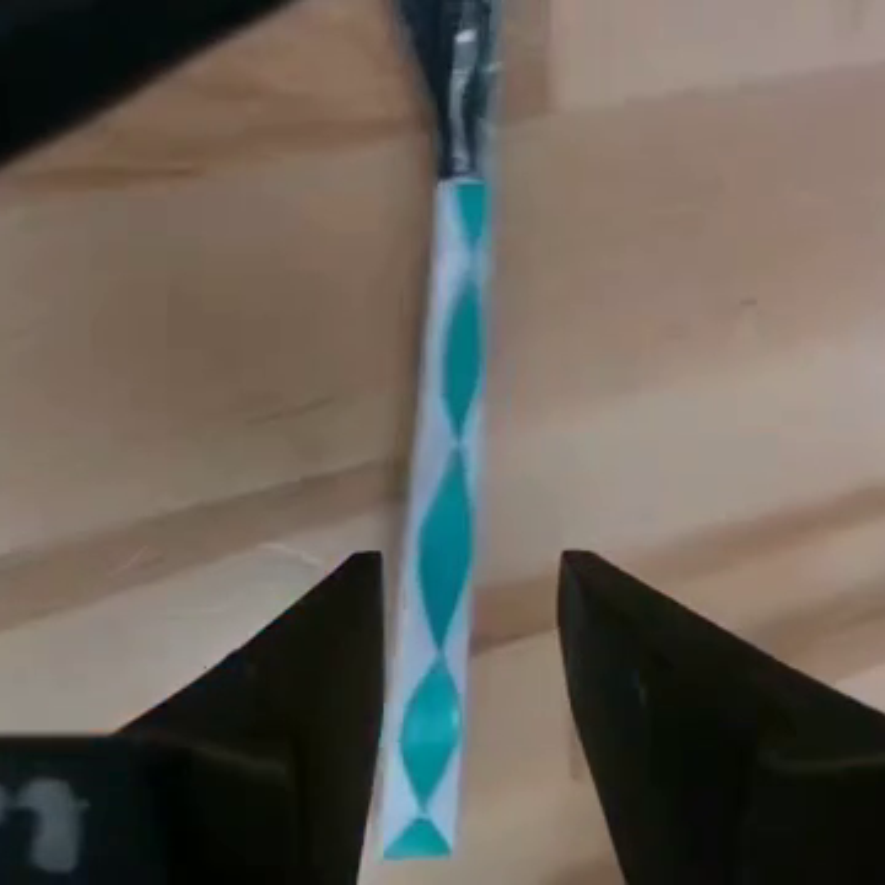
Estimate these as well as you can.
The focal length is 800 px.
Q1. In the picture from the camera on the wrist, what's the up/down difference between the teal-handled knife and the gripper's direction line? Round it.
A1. down: 0.06 m

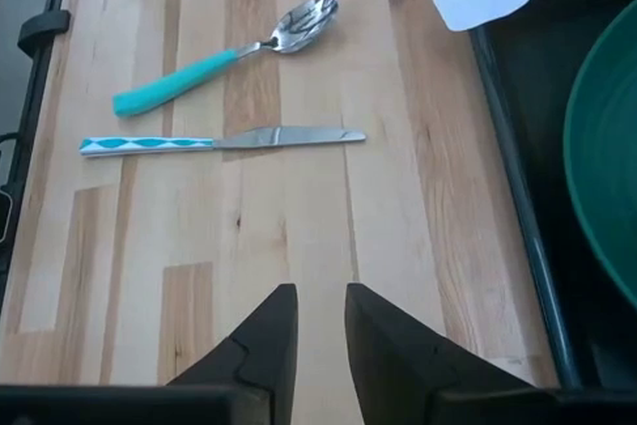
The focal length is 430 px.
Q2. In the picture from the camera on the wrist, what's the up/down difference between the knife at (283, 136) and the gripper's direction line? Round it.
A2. up: 0.01 m

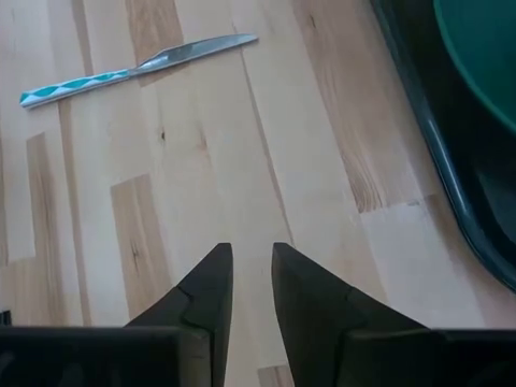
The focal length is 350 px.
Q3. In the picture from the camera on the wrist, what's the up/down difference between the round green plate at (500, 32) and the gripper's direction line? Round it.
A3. up: 0.07 m

